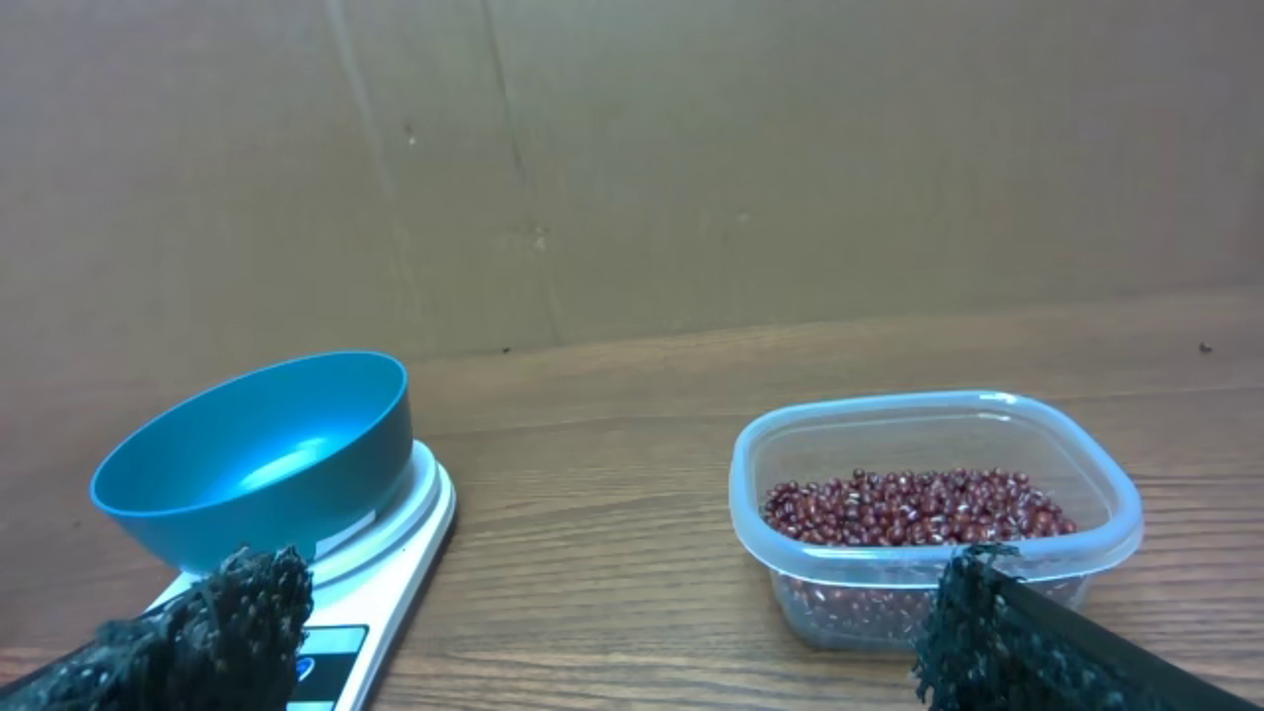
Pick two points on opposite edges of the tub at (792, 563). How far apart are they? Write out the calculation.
Actual size ≈ 15.4 cm
Opposite edges: (740, 538), (1139, 497)
Apparent size = √((1139 − 740)² + (538 − 497)²) = 401 px
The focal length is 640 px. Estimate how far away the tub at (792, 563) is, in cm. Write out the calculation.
Distance = focal length × actual size ÷ apparent size = 640 × 15.4 ÷ 401 = 24.6 cm
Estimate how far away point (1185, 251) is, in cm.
53.7
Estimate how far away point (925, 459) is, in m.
0.338
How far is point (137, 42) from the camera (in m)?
0.574
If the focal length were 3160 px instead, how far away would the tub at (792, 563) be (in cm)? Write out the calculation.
Distance = focal length × actual size ÷ apparent size = 3160 × 15.4 ÷ 401 = 121.4 cm
